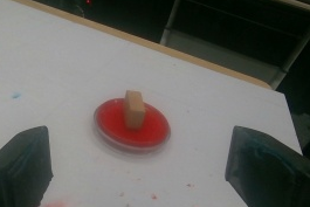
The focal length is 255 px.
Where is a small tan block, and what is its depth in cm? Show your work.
Pixel: (135, 109)
Endpoints: (124, 109), (145, 109)
Size in the image = 145 - 124 = 21 px
Real size ≈ 2.0 cm
Distance from the camera = focal length · real size / size in the image = 255 · 2.0 / 21 = 24.3 cm
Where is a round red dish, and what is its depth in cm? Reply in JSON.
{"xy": [155, 132], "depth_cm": 25.1}
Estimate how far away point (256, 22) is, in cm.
140.8
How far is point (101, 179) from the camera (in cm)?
21.3
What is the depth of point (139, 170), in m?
0.230
